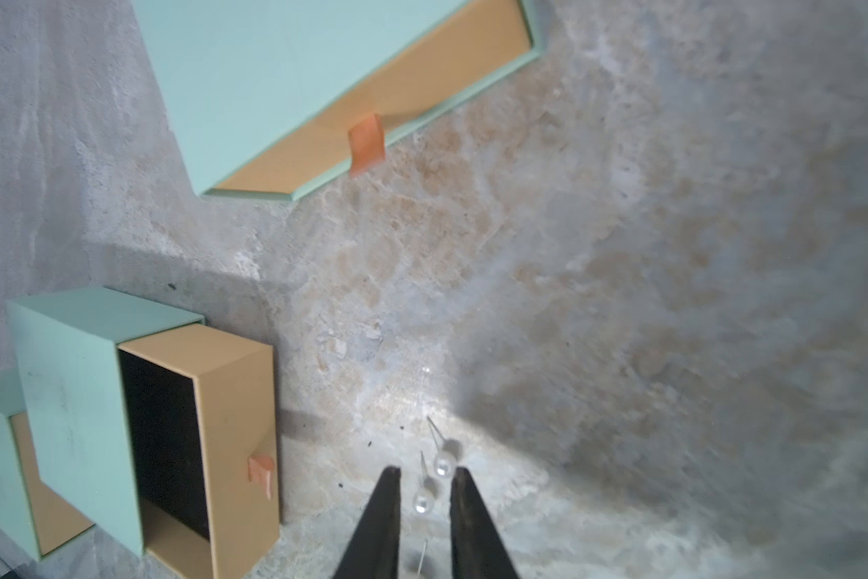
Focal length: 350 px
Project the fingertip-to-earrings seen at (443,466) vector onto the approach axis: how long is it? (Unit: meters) ~0.018 metres
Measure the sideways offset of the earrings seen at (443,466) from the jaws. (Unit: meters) right by 0.004 metres
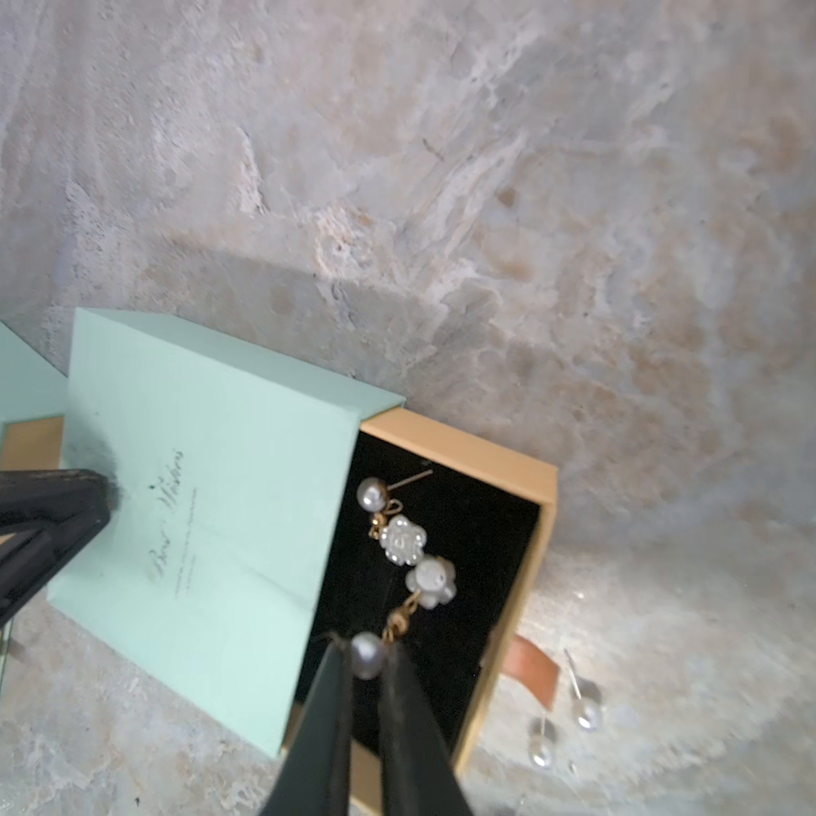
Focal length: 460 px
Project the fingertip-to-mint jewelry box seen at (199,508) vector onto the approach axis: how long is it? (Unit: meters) ~0.036 metres
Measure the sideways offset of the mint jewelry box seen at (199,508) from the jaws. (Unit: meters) left by 0.047 metres
